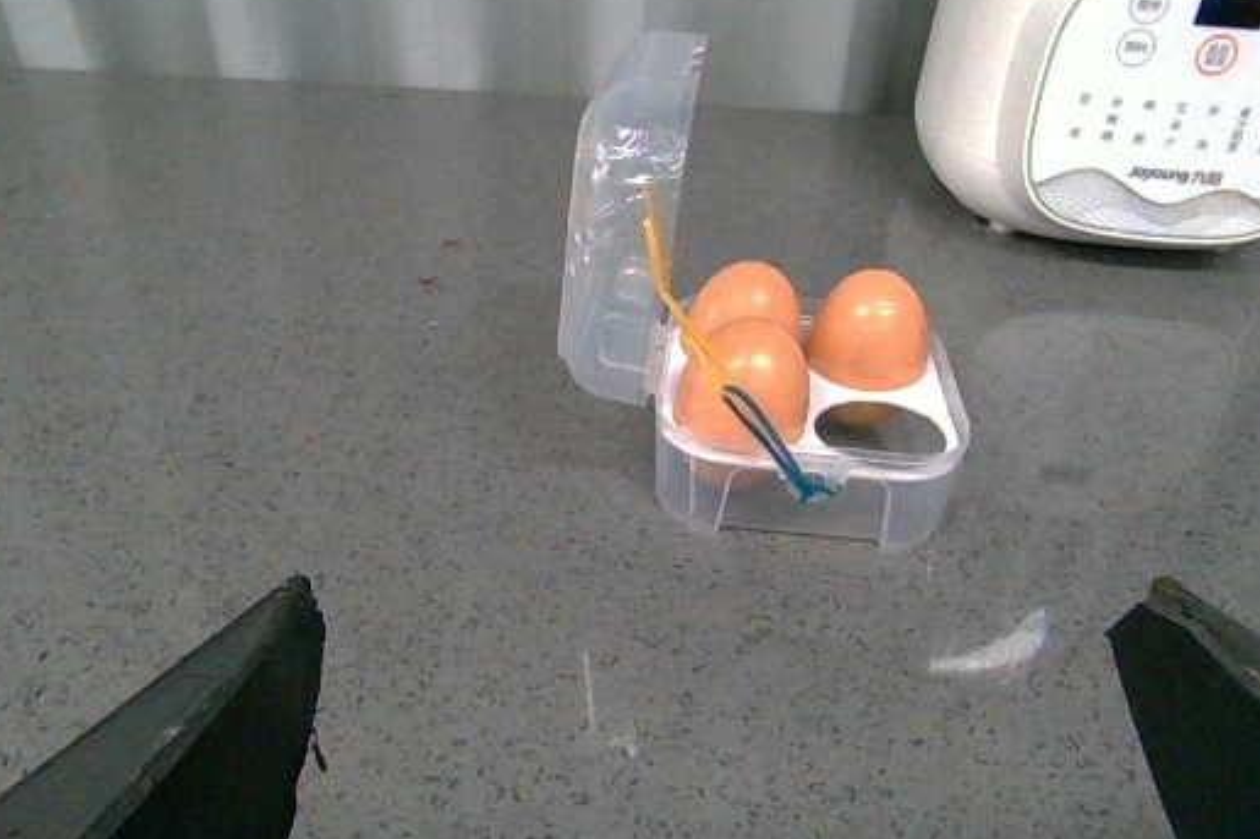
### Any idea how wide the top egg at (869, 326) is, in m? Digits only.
0.039

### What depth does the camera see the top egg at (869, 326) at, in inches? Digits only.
13.0

